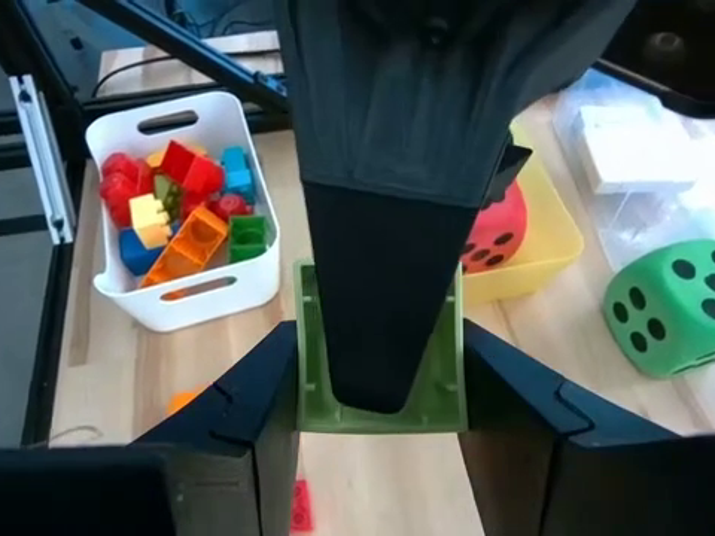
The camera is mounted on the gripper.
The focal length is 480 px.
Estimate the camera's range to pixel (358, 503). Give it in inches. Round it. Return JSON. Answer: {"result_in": 13}
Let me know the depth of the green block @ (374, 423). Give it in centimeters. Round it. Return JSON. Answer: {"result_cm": 9}
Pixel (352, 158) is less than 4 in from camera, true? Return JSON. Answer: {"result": true}
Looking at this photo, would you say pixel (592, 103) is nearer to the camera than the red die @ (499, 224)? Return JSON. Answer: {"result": false}
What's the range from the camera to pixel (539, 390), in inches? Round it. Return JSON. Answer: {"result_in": 3}
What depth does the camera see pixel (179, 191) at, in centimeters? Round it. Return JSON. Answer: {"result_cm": 42}
